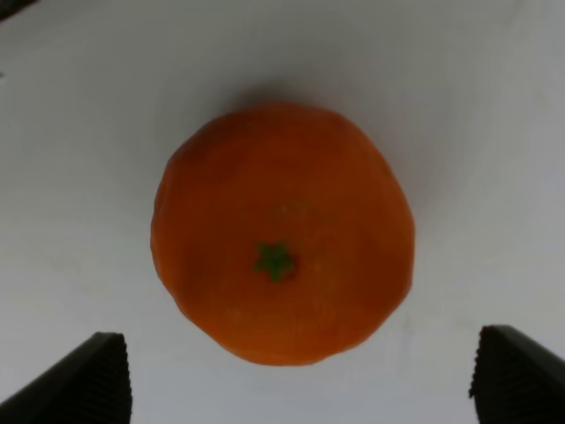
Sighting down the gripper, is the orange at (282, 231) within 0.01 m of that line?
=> Nope.
